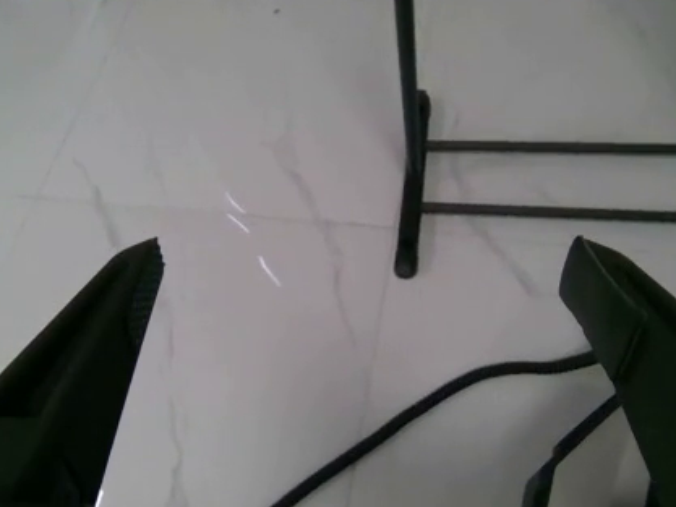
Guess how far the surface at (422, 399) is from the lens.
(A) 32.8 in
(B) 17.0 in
(A)

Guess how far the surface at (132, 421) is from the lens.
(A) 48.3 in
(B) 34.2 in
(B)

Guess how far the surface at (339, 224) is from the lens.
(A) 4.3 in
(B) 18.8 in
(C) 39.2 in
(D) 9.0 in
(C)

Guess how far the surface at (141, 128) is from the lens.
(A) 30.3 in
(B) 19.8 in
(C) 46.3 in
(C)

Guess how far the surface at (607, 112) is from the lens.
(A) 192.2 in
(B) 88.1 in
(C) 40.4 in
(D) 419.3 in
(C)

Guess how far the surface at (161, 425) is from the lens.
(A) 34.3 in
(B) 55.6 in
(A)

